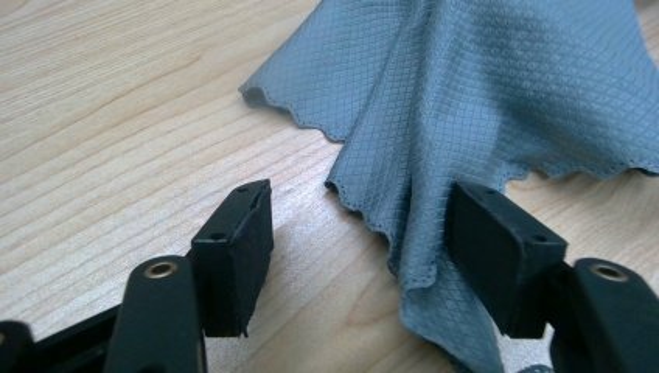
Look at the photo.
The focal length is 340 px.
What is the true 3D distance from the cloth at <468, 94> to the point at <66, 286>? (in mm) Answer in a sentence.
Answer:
Taking depth into account, the cloth at <468, 94> and the point at <66, 286> are 137 mm apart.
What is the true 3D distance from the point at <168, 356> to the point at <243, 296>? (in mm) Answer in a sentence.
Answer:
Taking depth into account, the point at <168, 356> and the point at <243, 296> are 25 mm apart.
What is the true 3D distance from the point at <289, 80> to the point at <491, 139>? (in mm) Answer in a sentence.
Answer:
Taking depth into account, the point at <289, 80> and the point at <491, 139> are 74 mm apart.
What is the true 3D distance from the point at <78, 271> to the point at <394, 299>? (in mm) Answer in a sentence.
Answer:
Taking depth into account, the point at <78, 271> and the point at <394, 299> are 95 mm apart.
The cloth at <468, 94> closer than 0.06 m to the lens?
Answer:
no
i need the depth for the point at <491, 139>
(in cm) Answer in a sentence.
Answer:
Seen from the camera, the point at <491, 139> lies at a depth of 10.8 cm.
